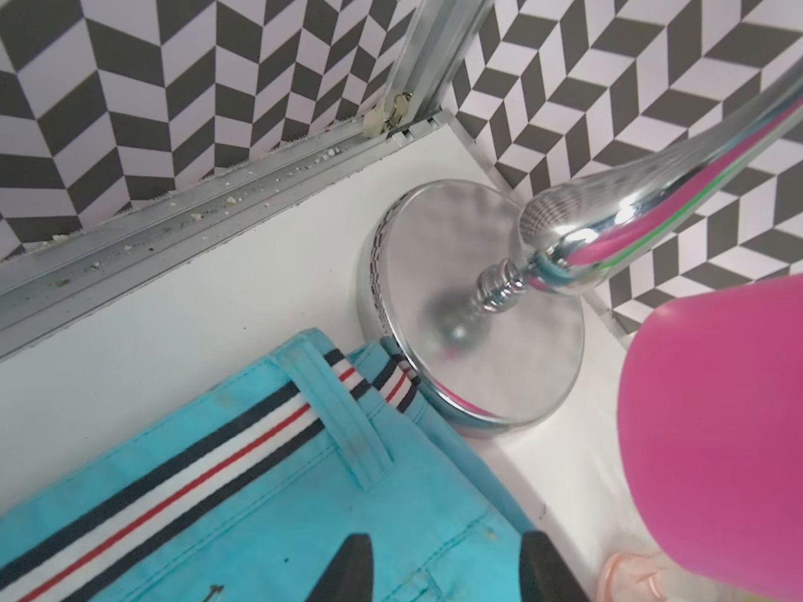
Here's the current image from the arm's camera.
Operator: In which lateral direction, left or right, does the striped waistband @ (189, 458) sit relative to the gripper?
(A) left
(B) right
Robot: (A)
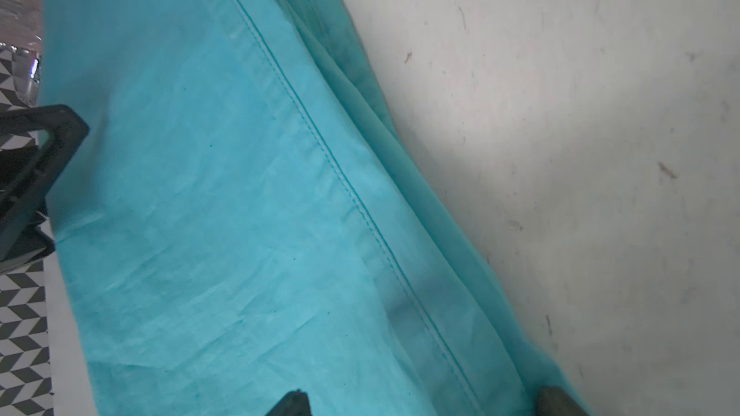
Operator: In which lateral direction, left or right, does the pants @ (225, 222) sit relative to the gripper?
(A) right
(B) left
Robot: (B)
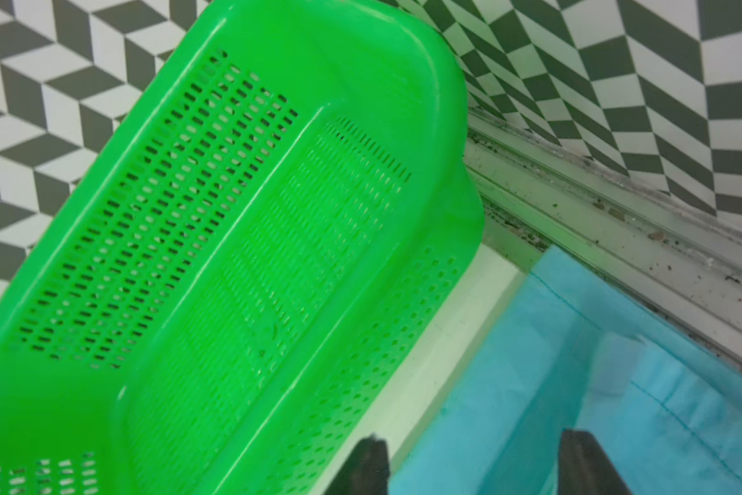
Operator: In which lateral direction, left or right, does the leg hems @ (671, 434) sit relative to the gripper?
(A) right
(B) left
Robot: (A)
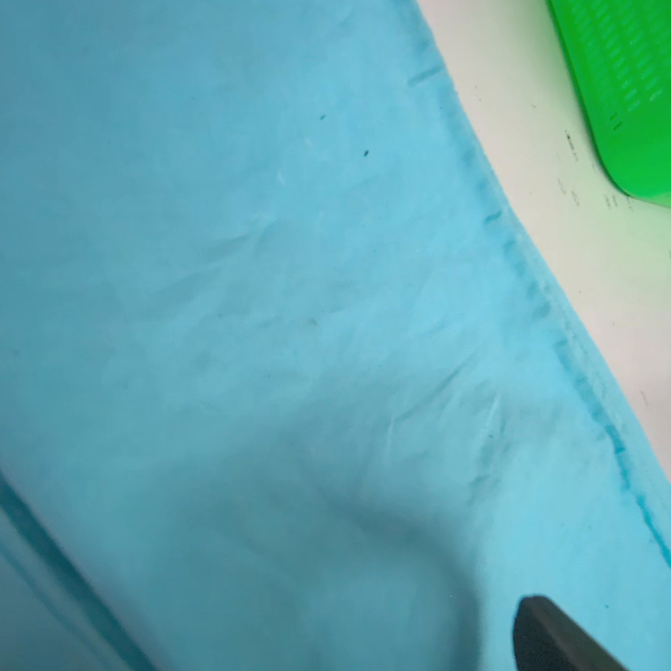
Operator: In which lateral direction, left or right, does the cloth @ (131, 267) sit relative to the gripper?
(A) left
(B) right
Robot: (A)
